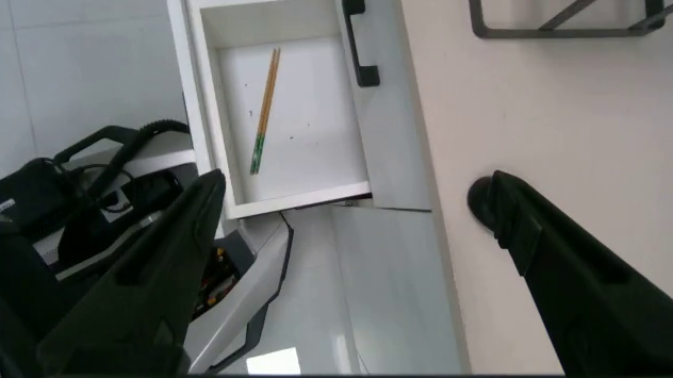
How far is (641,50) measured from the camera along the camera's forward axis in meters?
0.27

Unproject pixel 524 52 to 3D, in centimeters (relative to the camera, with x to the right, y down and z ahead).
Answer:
(13.8, -10.0, 25.4)

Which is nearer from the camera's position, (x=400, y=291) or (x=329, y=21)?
(x=400, y=291)

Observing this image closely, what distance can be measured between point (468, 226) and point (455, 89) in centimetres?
9.6

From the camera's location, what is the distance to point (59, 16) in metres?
0.95

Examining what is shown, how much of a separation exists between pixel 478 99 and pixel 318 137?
0.42 metres

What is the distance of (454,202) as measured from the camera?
9.49 inches

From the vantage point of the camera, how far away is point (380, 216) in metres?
0.45

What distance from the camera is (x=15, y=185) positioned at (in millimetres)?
655

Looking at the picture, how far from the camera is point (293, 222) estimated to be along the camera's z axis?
964 millimetres

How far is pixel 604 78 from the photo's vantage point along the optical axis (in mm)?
266

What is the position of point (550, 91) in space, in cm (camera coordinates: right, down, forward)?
(15.9, -7.3, 25.7)

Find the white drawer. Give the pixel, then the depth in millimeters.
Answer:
(310, 126), 638 millimeters

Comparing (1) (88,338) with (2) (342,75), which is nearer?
(1) (88,338)

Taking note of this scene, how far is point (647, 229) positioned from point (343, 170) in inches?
17.46

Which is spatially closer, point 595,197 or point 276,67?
point 595,197

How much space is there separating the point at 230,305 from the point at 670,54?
77.5cm

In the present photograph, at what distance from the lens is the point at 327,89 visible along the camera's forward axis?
638mm
